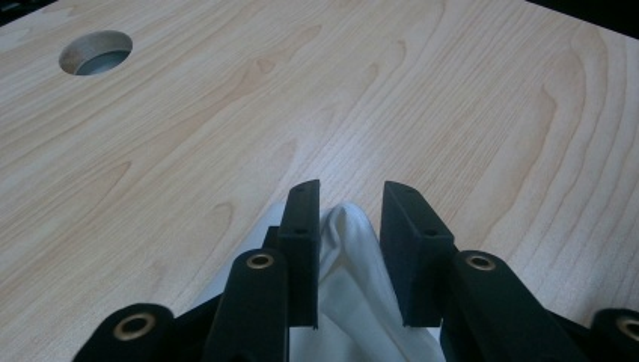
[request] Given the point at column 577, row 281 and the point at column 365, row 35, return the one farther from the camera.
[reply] That would be the point at column 365, row 35.
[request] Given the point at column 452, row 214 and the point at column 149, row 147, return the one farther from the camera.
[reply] That would be the point at column 149, row 147.
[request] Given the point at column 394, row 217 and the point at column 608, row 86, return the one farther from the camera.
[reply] That would be the point at column 608, row 86.
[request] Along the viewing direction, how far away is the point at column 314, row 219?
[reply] 8.2 cm from the camera.
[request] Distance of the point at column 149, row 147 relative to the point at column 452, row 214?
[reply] Just about 16.9 cm.
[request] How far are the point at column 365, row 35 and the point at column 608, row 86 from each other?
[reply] Best guess: 16.1 cm.
